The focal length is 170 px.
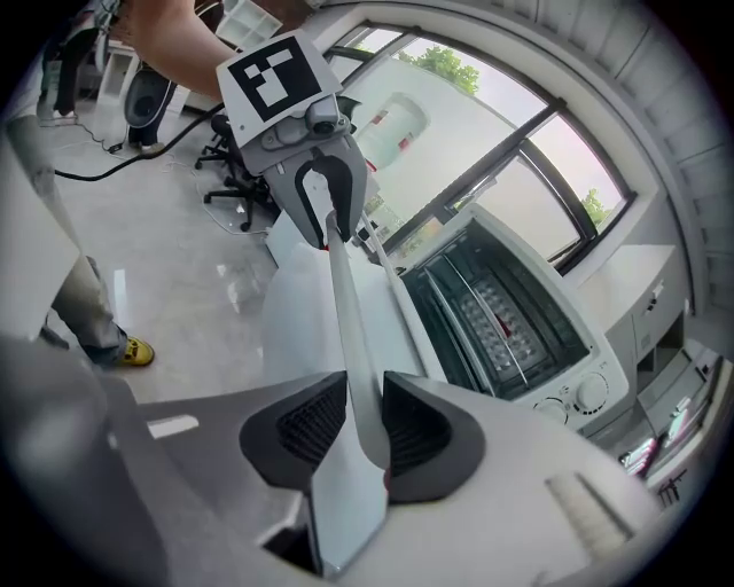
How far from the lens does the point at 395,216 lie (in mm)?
1307

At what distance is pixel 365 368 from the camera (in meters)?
0.106

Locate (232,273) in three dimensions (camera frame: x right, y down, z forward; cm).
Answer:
(-74.6, -8.8, 85.2)

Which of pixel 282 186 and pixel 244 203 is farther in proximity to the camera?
pixel 244 203

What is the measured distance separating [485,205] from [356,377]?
59.32 inches

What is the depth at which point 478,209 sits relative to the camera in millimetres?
290

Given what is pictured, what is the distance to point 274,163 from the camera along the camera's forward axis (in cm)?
12.5

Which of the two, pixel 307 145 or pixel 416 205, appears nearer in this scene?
pixel 307 145

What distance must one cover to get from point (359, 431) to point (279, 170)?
21.2cm

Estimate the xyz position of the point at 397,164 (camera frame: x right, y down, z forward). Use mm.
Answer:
(275, -1004, 1215)

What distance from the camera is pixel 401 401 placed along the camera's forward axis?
7.5 centimetres

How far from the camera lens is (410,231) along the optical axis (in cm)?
119.8

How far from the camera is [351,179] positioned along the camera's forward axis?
0.163m

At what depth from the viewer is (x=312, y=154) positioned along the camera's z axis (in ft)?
0.449

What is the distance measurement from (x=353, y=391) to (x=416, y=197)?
1.398 m

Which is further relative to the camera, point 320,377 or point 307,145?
point 307,145

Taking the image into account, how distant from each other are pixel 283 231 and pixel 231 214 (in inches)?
19.39

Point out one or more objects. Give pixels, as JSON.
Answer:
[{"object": "bar", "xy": [345, 311]}]
